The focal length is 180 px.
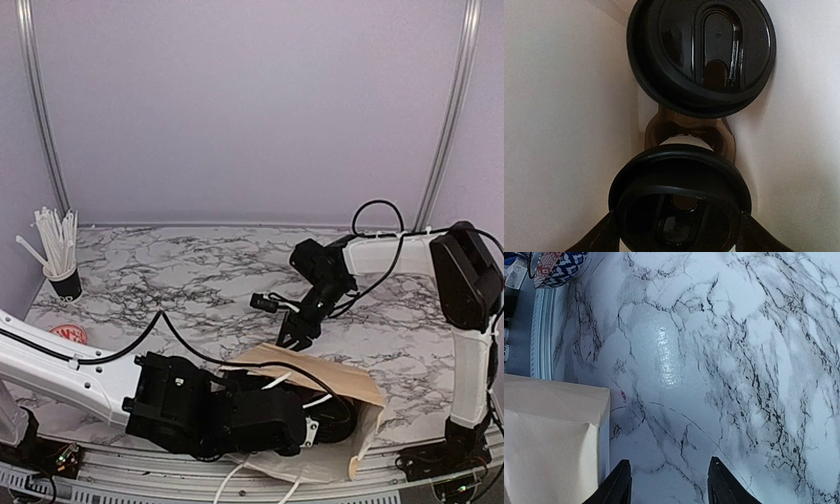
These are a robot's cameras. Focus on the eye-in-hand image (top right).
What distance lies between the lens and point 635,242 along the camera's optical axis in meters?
0.087

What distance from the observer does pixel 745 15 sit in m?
0.102

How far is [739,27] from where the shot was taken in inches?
4.08

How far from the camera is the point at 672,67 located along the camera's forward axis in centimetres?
9.7

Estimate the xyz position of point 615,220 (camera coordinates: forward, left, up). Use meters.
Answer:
(0.084, 0.032, -0.049)

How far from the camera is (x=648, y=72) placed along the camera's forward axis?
0.340 ft

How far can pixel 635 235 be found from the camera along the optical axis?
0.087 m

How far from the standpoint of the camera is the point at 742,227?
78mm

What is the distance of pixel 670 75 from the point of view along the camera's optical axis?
0.097 meters

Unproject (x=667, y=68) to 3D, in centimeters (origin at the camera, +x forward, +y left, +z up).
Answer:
(9.7, 0.4, 3.5)

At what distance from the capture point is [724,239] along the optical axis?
86mm
